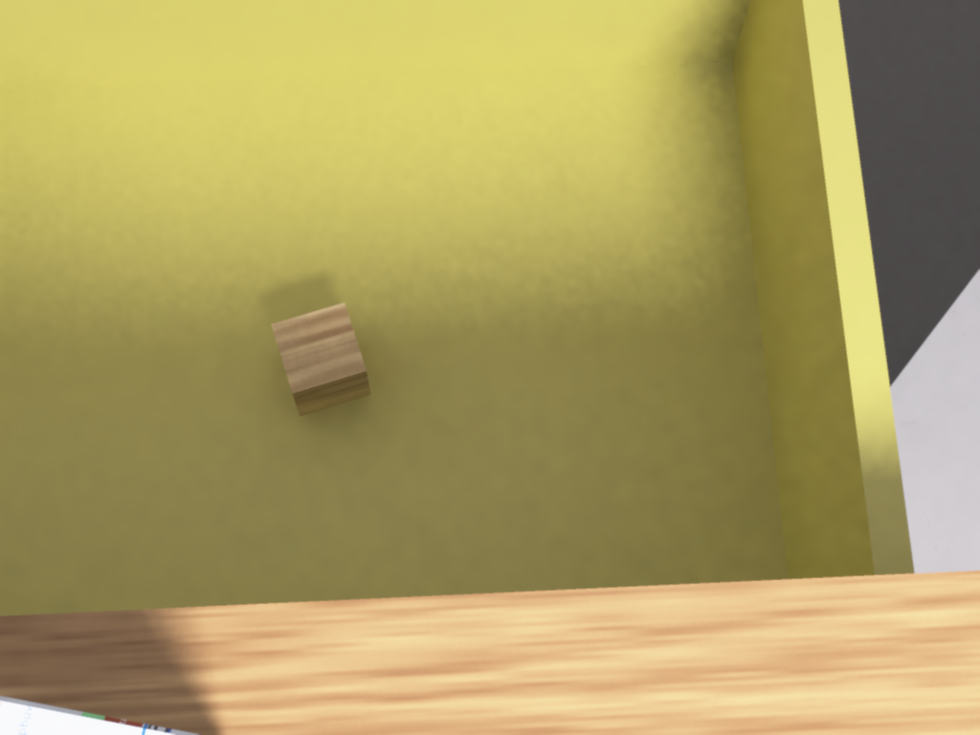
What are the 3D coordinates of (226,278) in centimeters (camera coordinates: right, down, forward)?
(-7.0, -2.4, 44.6)

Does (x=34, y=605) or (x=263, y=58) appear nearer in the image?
(x=34, y=605)

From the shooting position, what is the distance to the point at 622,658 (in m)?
0.293

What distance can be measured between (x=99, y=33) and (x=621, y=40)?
139mm

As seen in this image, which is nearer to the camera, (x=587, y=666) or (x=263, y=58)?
(x=587, y=666)

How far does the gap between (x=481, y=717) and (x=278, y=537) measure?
144 mm

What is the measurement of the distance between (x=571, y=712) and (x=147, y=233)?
215mm

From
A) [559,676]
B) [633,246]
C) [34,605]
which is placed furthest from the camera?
[633,246]

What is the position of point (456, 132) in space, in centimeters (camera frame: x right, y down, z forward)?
(-0.9, -6.5, 46.1)

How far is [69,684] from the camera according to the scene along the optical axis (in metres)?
0.290

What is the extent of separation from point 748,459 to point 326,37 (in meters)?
0.158

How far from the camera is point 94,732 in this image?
0.253 metres

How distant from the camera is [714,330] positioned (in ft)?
1.452

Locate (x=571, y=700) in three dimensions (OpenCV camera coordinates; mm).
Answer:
(14, 58, 291)

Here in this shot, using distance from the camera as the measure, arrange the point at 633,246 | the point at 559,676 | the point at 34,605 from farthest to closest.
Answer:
the point at 633,246
the point at 34,605
the point at 559,676

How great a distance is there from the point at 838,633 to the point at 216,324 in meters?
0.207

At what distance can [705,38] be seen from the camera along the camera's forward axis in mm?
455

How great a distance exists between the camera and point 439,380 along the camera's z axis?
437 millimetres

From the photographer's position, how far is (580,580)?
1.379 ft

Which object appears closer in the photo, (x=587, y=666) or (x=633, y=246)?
(x=587, y=666)

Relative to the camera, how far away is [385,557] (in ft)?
1.383

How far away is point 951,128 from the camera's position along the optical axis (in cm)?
93.0

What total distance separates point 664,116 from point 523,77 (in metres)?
0.041
